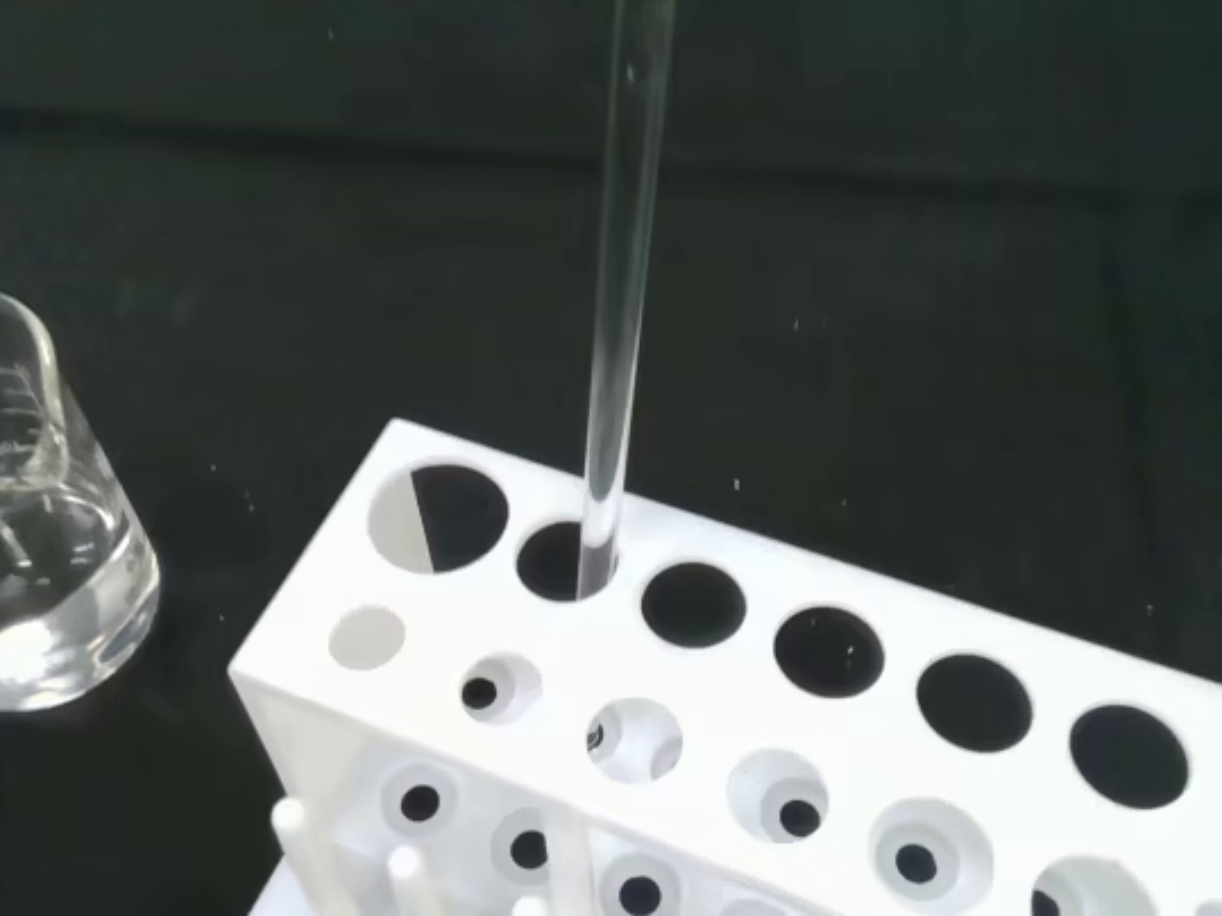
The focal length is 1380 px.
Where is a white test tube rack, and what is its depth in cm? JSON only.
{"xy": [837, 740], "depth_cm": 26.1}
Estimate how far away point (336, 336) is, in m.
0.458
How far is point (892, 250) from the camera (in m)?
0.471
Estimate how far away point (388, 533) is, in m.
0.309
